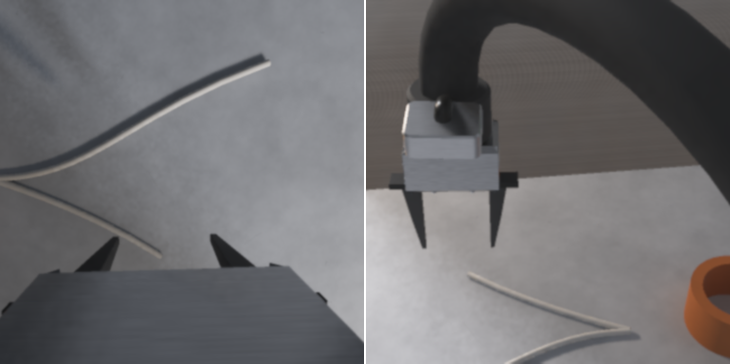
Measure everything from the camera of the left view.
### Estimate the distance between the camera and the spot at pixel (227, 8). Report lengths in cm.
24.5 centimeters.

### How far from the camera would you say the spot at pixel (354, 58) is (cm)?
26.2 centimeters.

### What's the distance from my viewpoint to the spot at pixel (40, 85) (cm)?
23.9 centimeters.

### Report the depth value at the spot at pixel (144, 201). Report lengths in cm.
26.3 centimeters.

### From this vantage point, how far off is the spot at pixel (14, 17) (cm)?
22.9 centimeters.

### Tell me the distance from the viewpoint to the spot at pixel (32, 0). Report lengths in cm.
22.9 centimeters.

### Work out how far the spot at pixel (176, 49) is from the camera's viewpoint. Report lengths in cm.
24.6 centimeters.

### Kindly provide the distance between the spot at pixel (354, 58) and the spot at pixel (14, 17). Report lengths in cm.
33.7 centimeters.

